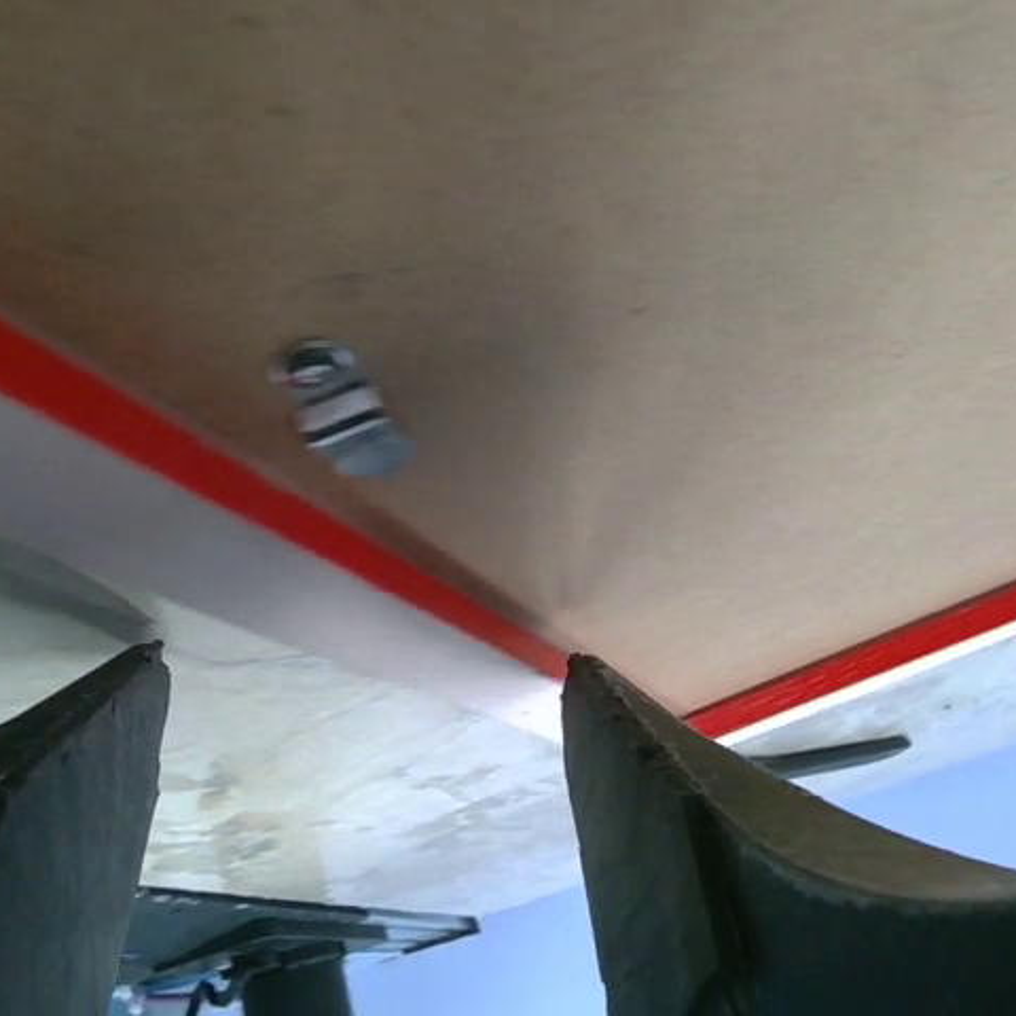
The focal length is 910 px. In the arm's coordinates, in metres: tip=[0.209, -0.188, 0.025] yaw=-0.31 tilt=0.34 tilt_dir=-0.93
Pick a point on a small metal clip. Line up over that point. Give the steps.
Small metal clip: at (339, 413)
Where the gripper would land: (365, 664)
Error right in the image ~ 0.000 m
Error up in the image ~ 0.067 m
Image right, in the arm's axes = (cos(yaw), sin(yaw)) = (cos(-0.31), sin(-0.31)) = (0.952, -0.305)
Image up, in the arm's axes = (-sin(yaw), cos(yaw)) = (0.305, 0.952)
Move = error right * image right + error up * image up = 0.000 * (0.952, -0.305) + 0.067 * (0.305, 0.952) = (0.020, 0.064) m
Target = tip + move = (0.209, -0.188) + (0.020, 0.064) = (0.229, -0.124) m
Length of the move = sqrt(0.020**2 + 0.064**2) = 0.067 m
Lined up before moving (within 0.02 m)? 0.067 >= 0.02, so no
